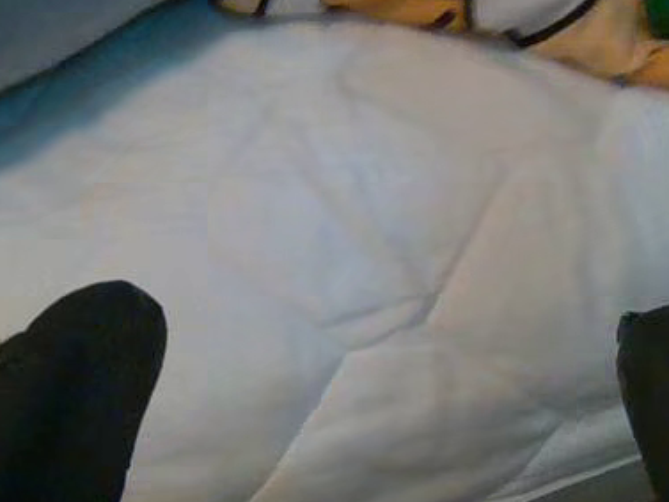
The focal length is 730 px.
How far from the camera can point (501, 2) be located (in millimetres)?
326

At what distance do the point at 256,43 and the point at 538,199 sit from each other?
0.511 ft

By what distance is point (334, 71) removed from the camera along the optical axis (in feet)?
1.13

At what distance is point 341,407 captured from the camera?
300mm

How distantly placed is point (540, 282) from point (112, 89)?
0.727 feet

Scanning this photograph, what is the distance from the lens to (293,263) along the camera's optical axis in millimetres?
307

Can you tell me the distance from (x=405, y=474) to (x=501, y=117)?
16.5 centimetres

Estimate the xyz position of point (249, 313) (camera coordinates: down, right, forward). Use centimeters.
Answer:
(2.7, -3.6, 30.1)

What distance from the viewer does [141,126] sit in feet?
1.12

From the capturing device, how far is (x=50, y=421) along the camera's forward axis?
69mm

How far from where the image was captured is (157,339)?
0.10 m

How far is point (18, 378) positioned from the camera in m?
0.07

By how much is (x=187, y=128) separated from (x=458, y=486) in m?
0.21

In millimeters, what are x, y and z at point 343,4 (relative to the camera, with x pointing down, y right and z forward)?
(-119, 4, 351)

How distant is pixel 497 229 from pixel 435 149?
0.04 meters

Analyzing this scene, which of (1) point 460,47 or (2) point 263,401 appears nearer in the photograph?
(2) point 263,401

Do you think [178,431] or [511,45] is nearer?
[178,431]

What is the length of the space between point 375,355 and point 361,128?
10.3 cm

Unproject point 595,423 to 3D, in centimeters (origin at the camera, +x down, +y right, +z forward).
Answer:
(8.0, 12.1, 33.3)

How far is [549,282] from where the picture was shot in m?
0.31
